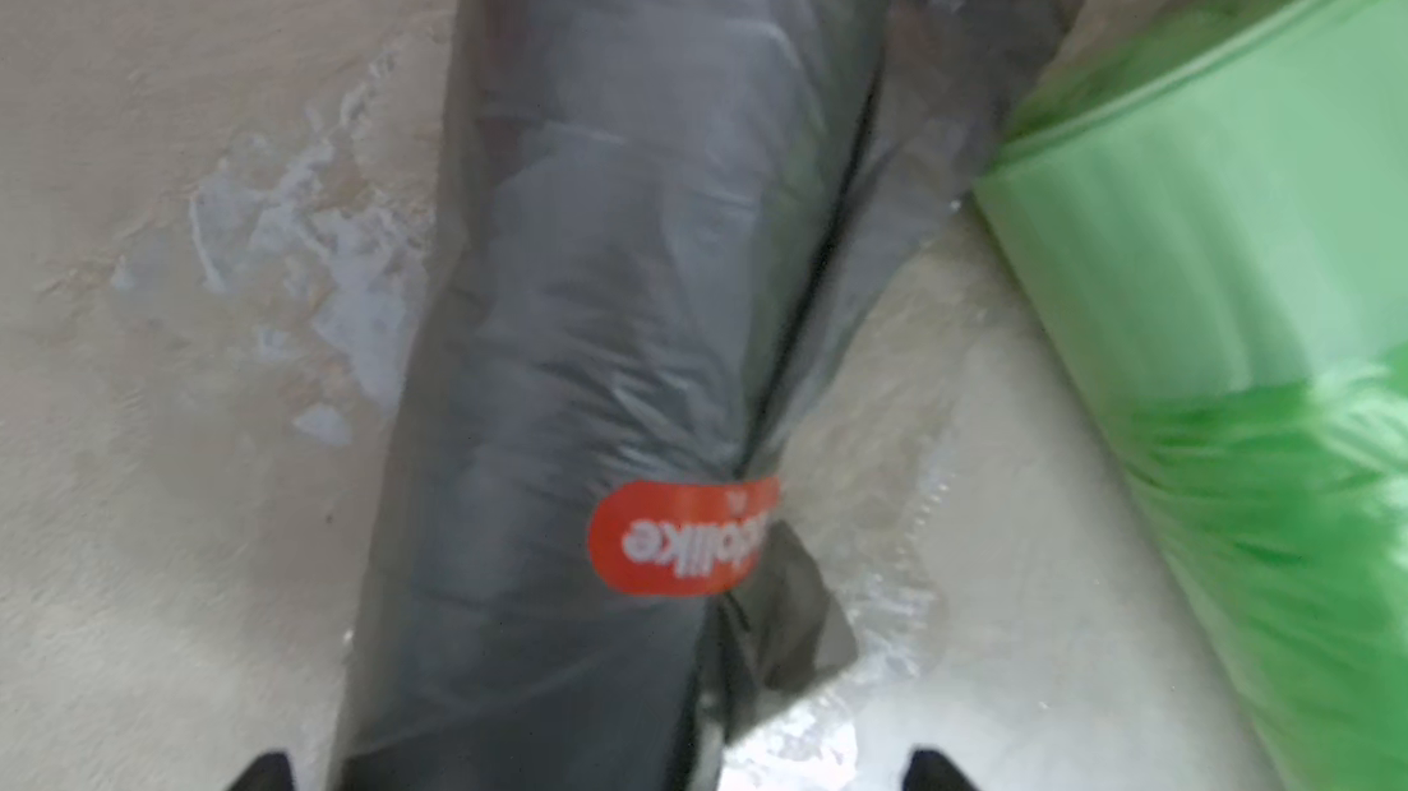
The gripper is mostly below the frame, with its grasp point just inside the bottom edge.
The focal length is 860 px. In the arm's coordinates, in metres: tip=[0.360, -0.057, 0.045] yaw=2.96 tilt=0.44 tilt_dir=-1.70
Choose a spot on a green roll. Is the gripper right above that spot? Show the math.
Green roll: pixel (1320, 214)
Going straight down, the gripper lands at: (603, 785)
Error right in the image ≈ 0.061 m
Error up in the image ≈ 0.058 m
Image right, in the arm's axes = (cos(yaw), sin(yaw)) = (cos(2.96), sin(2.96)) = (-0.984, 0.181)
Image up, in the arm's axes = (-sin(yaw), cos(yaw)) = (-0.181, -0.984)
Move = error right × image right + error up × image up = 0.061 × (-0.984, 0.181) + 0.058 × (-0.181, -0.984) = (-0.071, -0.046) m
Target = tip + move = (0.360, -0.057) + (-0.071, -0.046) = (0.289, -0.103) m
Distance to move = √((-0.071)² + (-0.046)²) = 0.085 m
Lined up (within 0.02 m)? 0.085 ≥ 0.02, so no
